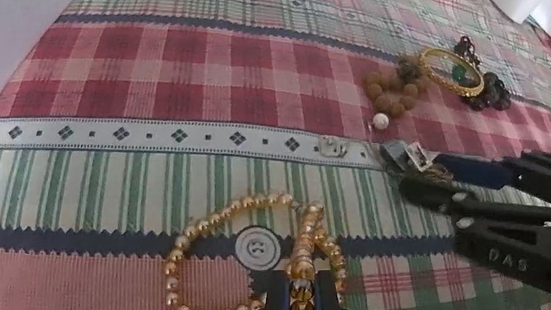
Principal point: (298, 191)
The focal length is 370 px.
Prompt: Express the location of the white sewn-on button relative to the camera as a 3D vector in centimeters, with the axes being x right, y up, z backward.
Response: -2.0, -3.1, -18.2

